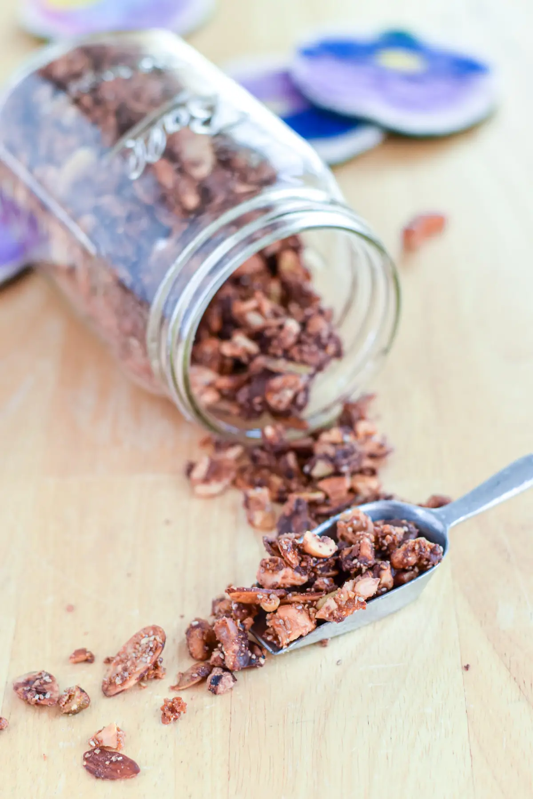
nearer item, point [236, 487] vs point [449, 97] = point [236, 487]
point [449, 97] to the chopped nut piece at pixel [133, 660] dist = 29.0 cm
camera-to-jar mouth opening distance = 38.5 cm
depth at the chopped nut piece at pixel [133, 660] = 36.2 cm
